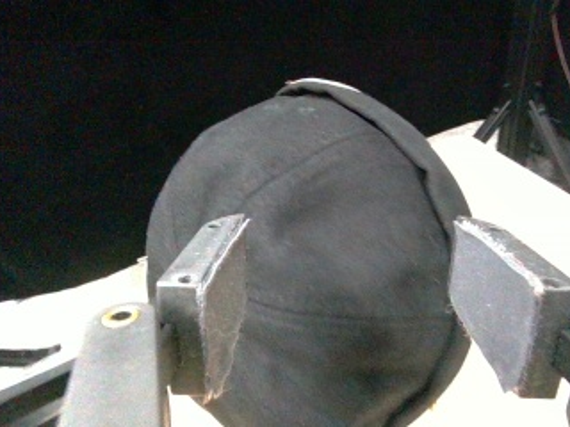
Depth to pixel (376,207), please.

5.8 inches

Give me the depth of the bag at pixel (326,221).

5.7 inches

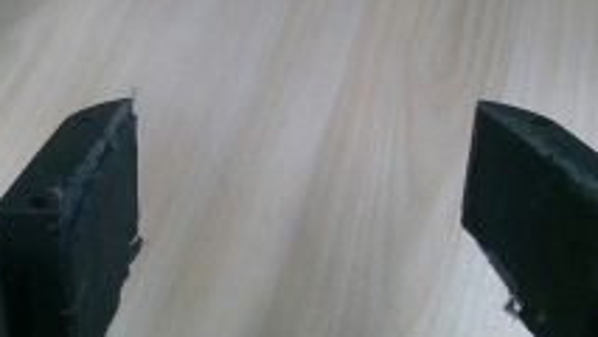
Depth to pixel (332,49), please.

9.3 inches

Give me the depth of pixel (456,186).

8.2 inches

